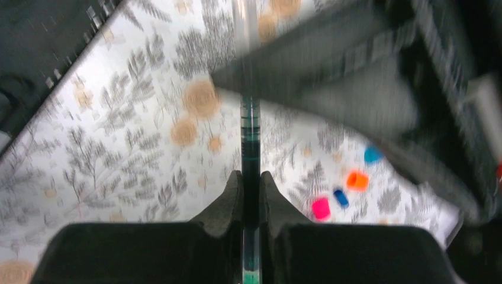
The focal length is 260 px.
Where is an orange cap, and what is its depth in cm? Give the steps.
Pixel: (358, 180)
Edges: (355, 190), (359, 171)
Size in pixels = √((359 − 355)² + (190 − 171)²) = 19 px
Actual size ≈ 3.2 cm
Distance = focal length × actual size ÷ size in pixels = 260 × 3.2 ÷ 19 = 43.8 cm
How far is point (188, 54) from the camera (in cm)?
26.2
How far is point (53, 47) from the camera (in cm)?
21.7
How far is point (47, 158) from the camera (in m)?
0.24
